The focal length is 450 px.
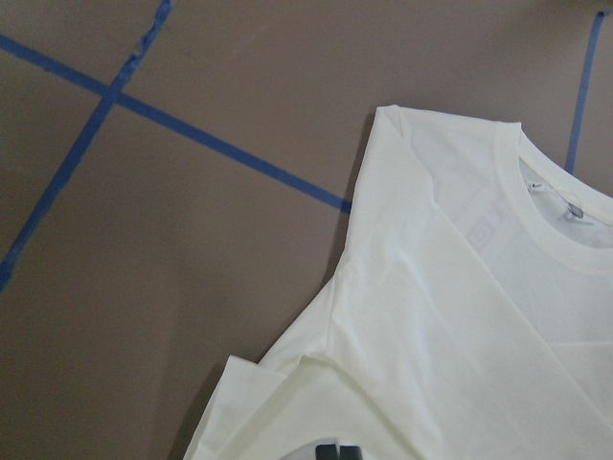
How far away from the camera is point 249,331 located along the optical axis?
1.056 feet

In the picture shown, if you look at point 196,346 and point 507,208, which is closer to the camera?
point 196,346

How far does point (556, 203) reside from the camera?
42.4 cm

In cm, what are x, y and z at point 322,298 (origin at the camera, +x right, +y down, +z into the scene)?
(1.2, 5.0, 34.1)

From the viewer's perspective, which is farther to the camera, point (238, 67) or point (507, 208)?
point (507, 208)

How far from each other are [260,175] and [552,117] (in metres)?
0.309

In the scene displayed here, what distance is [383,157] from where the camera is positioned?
38.5cm

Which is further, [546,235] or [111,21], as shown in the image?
[546,235]

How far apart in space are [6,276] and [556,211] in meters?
0.455

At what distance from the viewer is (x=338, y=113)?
38.5 centimetres

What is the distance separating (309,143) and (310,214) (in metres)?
0.062

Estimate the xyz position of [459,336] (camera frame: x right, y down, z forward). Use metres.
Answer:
(0.124, 0.085, 0.362)

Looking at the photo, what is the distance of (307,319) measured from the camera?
33.3 centimetres

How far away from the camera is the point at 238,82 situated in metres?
0.367

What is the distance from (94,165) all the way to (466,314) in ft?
1.023

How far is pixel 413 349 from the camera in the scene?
34.9cm

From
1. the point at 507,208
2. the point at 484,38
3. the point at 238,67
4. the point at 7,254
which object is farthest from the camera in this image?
the point at 484,38

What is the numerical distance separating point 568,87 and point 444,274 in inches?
10.31

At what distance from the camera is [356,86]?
39.7cm

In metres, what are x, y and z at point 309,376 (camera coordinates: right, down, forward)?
(0.002, 0.104, 0.322)

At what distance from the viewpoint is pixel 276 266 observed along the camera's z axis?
338mm

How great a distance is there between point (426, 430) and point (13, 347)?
29.3 cm

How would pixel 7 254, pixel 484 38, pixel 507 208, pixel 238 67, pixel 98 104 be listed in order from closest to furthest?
pixel 7 254 → pixel 98 104 → pixel 238 67 → pixel 507 208 → pixel 484 38
